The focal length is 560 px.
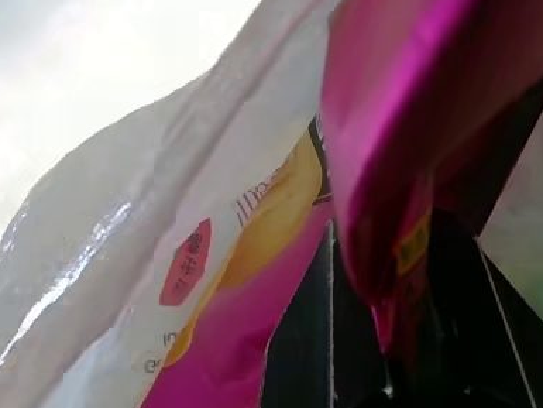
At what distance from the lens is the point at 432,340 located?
6.6cm

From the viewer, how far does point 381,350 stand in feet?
0.213

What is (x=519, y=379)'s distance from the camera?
0.201 ft

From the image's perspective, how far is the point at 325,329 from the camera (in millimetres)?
67

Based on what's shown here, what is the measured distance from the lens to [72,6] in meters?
0.826

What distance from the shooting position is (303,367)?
0.212ft

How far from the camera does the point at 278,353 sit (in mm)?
68
